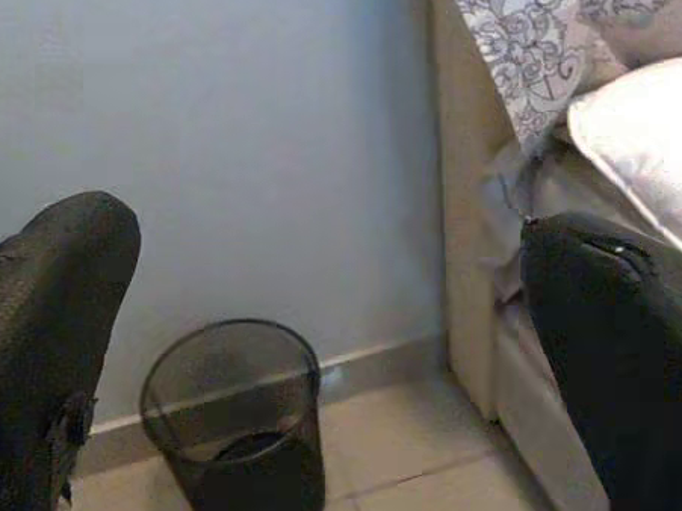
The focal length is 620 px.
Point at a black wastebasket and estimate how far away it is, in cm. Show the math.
Pixel: (227, 404)
Edges: (149, 437), (317, 430)
Size in pixels = √((317 - 149)² + (437 - 430)²) = 168 px
Real size ≈ 24.6 cm
Distance from the camera = focal length · real size / size in pixels = 620 · 24.6 / 168 = 90.8 cm
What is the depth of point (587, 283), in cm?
8.1
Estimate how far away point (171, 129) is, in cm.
79.1
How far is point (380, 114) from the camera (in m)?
0.831
